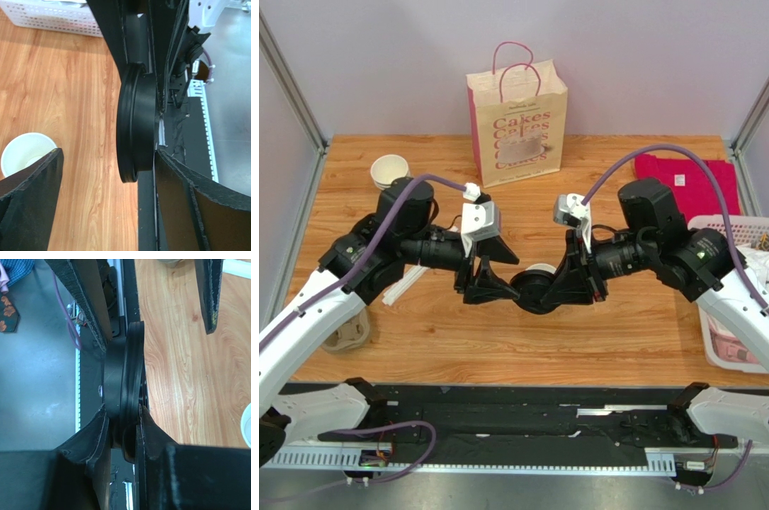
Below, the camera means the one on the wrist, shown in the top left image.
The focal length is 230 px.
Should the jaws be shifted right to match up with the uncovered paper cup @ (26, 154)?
no
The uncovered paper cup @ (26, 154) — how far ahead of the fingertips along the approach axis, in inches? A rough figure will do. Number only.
6
